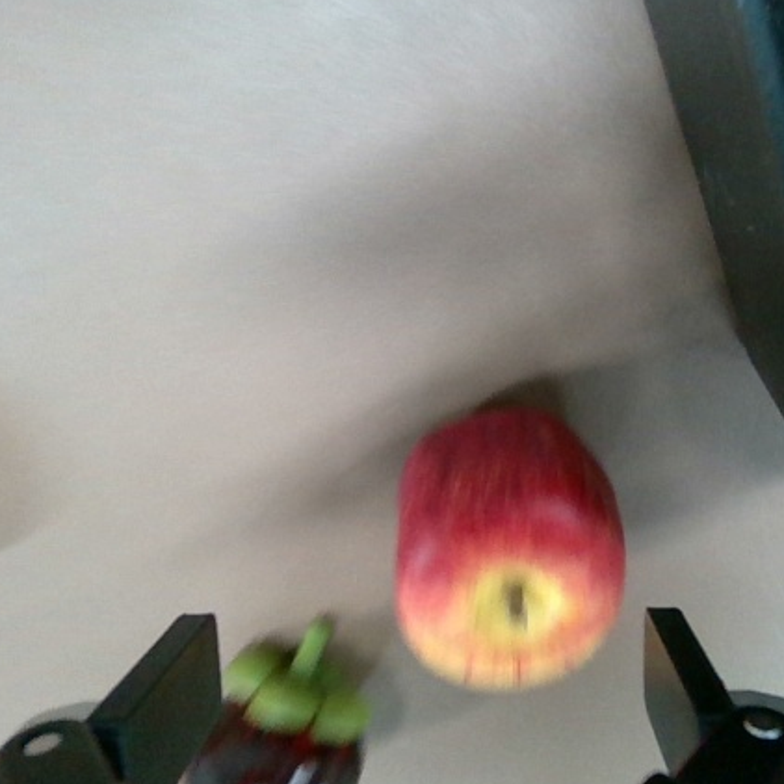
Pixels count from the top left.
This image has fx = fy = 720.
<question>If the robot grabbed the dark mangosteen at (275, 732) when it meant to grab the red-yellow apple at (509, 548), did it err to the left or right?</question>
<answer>left</answer>
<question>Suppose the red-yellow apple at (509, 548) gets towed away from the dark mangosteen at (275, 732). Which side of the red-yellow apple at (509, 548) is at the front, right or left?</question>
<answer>right</answer>
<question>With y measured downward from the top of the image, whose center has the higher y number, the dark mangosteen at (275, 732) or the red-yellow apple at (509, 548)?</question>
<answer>the dark mangosteen</answer>
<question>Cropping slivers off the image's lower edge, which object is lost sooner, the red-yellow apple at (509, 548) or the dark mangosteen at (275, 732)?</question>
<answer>the dark mangosteen</answer>
